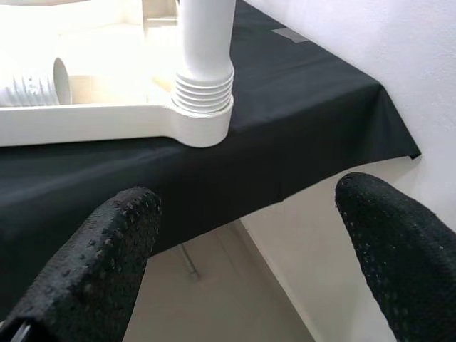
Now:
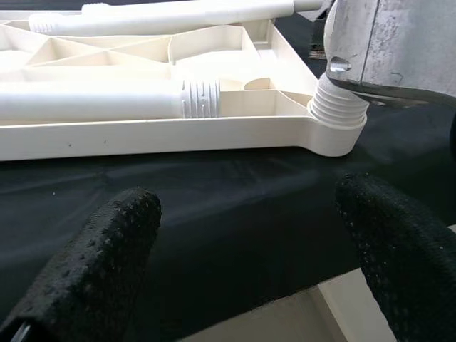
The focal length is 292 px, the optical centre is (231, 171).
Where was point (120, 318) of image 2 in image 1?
on the gripper
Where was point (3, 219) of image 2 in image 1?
out of view
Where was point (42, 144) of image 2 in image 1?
out of view
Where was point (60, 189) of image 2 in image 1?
out of view
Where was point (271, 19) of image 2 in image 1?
out of view
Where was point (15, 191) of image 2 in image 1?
out of view
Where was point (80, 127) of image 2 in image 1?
out of view
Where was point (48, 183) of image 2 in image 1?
out of view
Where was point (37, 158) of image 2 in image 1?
out of view
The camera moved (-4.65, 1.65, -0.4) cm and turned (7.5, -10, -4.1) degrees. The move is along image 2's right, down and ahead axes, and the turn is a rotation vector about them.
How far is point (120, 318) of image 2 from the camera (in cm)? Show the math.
Same point in image 1: it moves with the camera, so can't triangulate
Depth by eye ≈ 7.0 cm
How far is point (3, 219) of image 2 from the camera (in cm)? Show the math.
Same point in image 1: out of view, so can't triangulate
Depth by eye ≈ 19.5 cm
